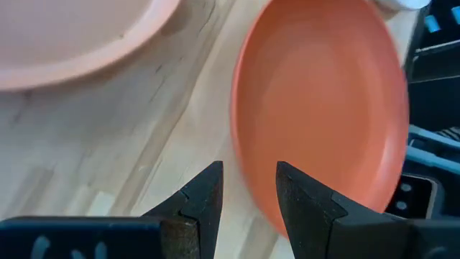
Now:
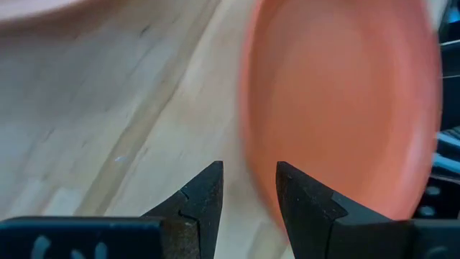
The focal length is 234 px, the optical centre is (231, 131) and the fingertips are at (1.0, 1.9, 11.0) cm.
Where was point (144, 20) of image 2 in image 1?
[158, 62]
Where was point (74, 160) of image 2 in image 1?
[109, 170]
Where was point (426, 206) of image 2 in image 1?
[399, 202]
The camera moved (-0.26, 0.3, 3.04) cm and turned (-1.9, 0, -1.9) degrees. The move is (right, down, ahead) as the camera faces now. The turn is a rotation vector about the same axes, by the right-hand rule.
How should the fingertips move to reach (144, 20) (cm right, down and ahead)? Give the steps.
Match in image 1: (158, 62)
Lens distortion: small
Corrected for the turn = (158, 62) rotated by (1.9, 0, 1.9) degrees = (160, 51)
Parallax in y = 51 − 20 = 31 px
Pixels from centre = 51 − 131 = -80 px
Depth = (focal length × move down − pixels from centre × move ahead) ÷ parallax = (234 × 0.3 − (-80) × 3.04) ÷ 31 = (70.2 − (-243.2)) ÷ 31 = 313.4 ÷ 31 = 10.1 cm
Right of the camera = (x − centre x) × depth ÷ focal length = (144 − 231) × 10.1 ÷ 234 = -3.8 cm
Down from the camera = (y − centre y) × depth ÷ focal length = (20 − 131) × 10.1 ÷ 234 = -4.8 cm
From the fingertips = (right, down, depth) − fingertips = (-3.8, -4.8, 10.1) − (1.0, 1.9, 11.0) = (-4.8, -6.7, -0.9) cm
Between the fingers? no
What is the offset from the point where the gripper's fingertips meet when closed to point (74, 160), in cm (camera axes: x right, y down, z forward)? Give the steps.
Match in image 1: (109, 170)
Lens distortion: small
Corrected for the turn = (109, 170) rotated by (1.9, 0, 1.9) degrees = (108, 158)
Parallax in x = 108 − 74 = 34 px
Pixels from centre = 108 − 231 = -123 px
Depth = (focal length × move right − pixels from centre × move ahead) ÷ parallax = (234 × (-0.26) − (-123) × 3.04) ÷ 34 = (-60.84 − (-373.92)) ÷ 34 = 313.08 ÷ 34 = 9.2 cm
Right of the camera = (x − centre x) × depth ÷ focal length = (74 − 231) × 9.2 ÷ 234 = -6.2 cm
Down from the camera = (y − centre y) × depth ÷ focal length = (160 − 131) × 9.2 ÷ 234 = 1.1 cm
From the fingertips = (right, down, depth) − fingertips = (-6.2, 1.1, 9.2) − (1.0, 1.9, 11.0) = (-7.2, -0.8, -1.8) cm
Between the fingers? no
